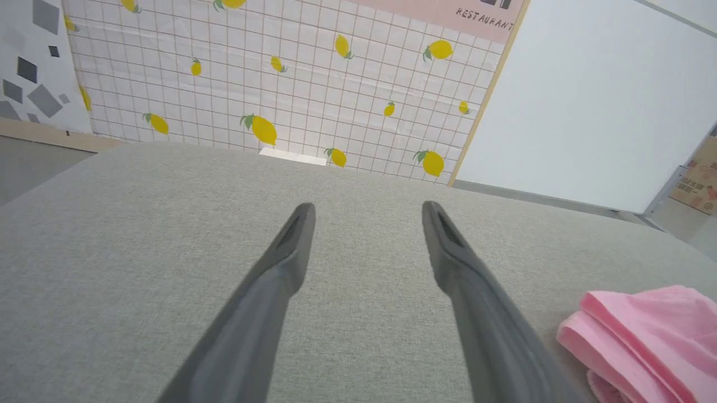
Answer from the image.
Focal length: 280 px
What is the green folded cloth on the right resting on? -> The cloth is pink, not green; it's on the grey surface.
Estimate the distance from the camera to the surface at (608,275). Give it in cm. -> The surface at (608,275) sits 32.7 cm from the camera.
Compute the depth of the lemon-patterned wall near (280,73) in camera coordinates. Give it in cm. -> The lemon-patterned wall near (280,73) lies at roughly 81.8 cm from the camera.
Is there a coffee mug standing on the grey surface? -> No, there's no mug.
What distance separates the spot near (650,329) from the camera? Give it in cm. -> The spot near (650,329) sits 21.4 cm from the camera.
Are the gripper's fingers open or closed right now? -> The gripper is open, with a clear gap between its two fingers.
